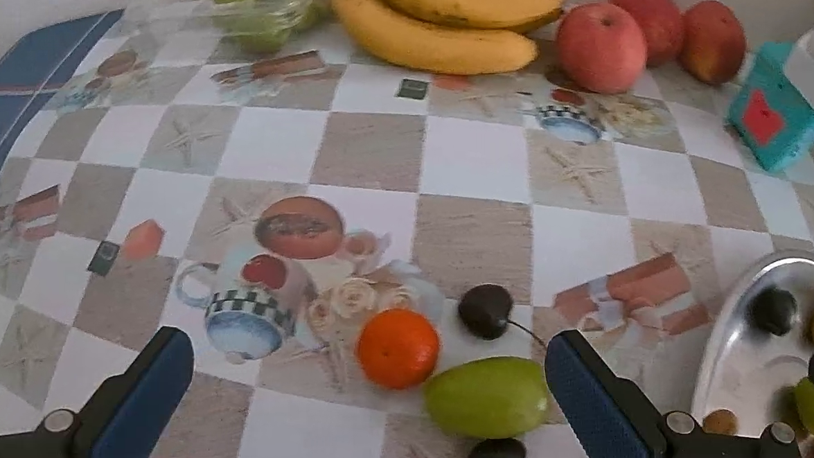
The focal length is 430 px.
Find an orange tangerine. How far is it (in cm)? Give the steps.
Position in the image: (398, 348)
Endpoints: (362, 327), (434, 370)
Size in the image = √((434 - 362)² + (370 - 327)²) = 84 px
True size ≈ 3.7 cm
Depth = focal length · true size / size in the image = 430 · 3.7 / 84 = 18.9 cm
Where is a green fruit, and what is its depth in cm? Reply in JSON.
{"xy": [487, 397], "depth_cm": 15.5}
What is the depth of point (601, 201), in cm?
23.4
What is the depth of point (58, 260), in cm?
24.1
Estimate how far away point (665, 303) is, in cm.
19.4
